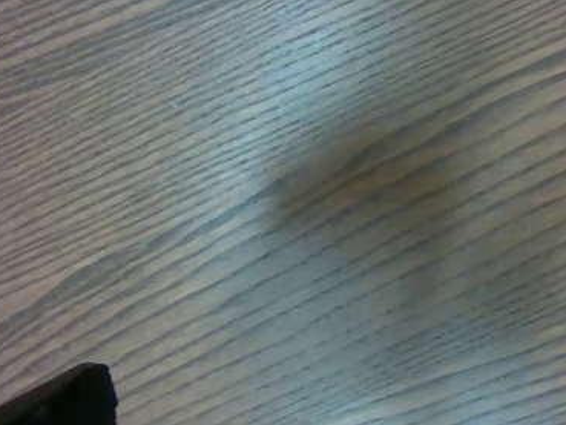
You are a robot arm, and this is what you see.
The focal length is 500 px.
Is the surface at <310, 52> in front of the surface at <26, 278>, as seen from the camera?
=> yep
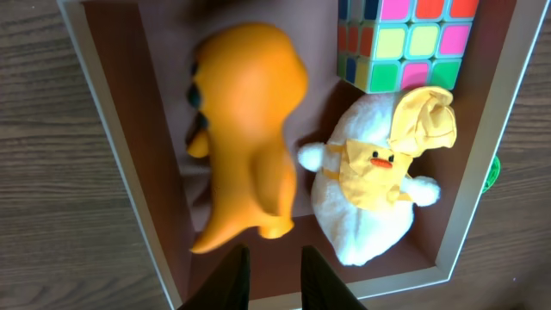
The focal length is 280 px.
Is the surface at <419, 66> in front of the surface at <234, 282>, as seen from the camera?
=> nope
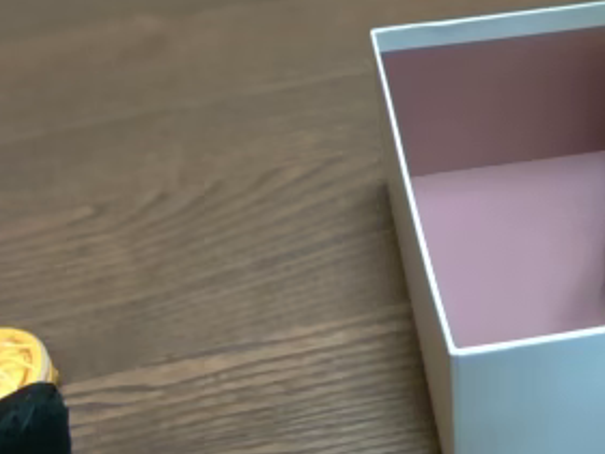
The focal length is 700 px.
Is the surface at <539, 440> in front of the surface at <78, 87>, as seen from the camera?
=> yep
